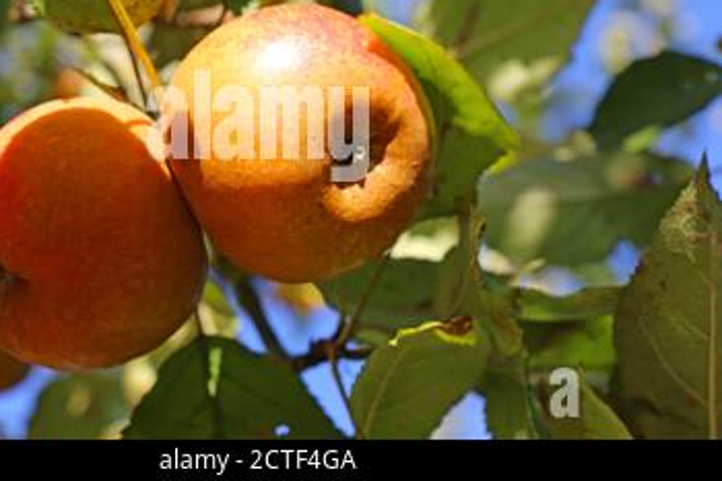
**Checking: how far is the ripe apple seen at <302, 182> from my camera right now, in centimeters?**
54.8 centimeters.

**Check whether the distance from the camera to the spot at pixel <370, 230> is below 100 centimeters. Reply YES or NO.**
YES.

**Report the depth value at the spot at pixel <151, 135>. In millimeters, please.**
578 millimeters.

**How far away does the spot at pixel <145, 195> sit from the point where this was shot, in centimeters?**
56.6 centimeters.

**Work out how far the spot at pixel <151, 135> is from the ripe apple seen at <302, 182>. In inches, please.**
1.9 inches.

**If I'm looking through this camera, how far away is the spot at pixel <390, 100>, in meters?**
0.565 meters.

